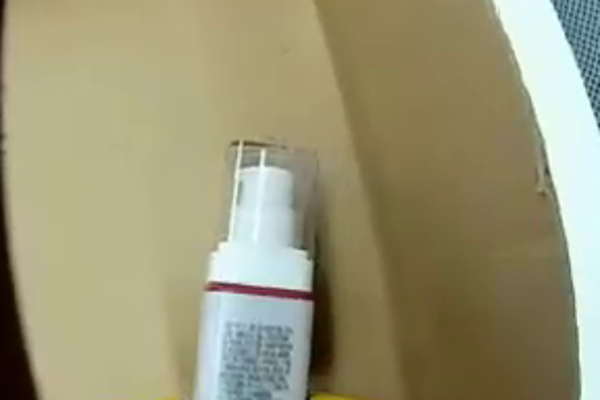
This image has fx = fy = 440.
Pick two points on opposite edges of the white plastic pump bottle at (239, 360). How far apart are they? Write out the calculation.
Real size ≈ 2.8 cm
Opposite edges: (199, 358), (309, 365)
Size in the image = √((309 - 199)² + (365 - 358)²) = 110 px
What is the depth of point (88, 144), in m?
0.144
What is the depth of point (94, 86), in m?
0.147
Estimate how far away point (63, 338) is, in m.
0.135
